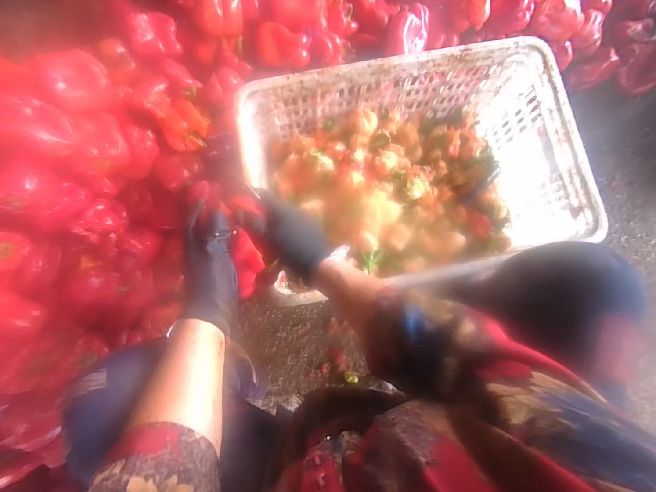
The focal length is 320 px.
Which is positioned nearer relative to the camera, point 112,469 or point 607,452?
point 607,452

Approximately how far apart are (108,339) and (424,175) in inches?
27.34

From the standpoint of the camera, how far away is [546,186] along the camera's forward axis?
55.3 centimetres

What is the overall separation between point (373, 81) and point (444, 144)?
206 mm

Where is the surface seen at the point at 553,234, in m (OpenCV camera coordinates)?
(0.402, -0.020, 0.559)

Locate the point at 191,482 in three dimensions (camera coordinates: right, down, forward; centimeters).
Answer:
(-10.5, 18.2, 24.6)

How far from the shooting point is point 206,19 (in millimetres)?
606

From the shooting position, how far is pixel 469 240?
63.2 centimetres

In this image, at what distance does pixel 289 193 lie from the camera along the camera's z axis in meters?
0.630

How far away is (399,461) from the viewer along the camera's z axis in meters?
0.182

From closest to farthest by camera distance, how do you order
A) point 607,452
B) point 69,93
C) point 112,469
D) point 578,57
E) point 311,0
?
1. point 607,452
2. point 112,469
3. point 69,93
4. point 311,0
5. point 578,57

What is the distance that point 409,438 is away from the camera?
0.196 meters

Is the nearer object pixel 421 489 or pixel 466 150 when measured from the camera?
pixel 421 489

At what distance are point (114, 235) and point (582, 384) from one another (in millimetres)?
692

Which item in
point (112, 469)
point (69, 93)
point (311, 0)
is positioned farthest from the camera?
point (311, 0)

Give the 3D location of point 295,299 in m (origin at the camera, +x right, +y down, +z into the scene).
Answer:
(-0.045, 0.076, 0.448)

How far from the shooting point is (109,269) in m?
0.621

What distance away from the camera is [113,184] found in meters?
0.613

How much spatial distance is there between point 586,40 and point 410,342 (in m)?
0.909

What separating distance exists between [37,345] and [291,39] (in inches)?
29.22

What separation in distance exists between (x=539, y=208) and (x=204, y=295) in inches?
23.17

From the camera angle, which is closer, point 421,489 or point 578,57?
point 421,489

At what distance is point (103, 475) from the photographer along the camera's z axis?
233mm
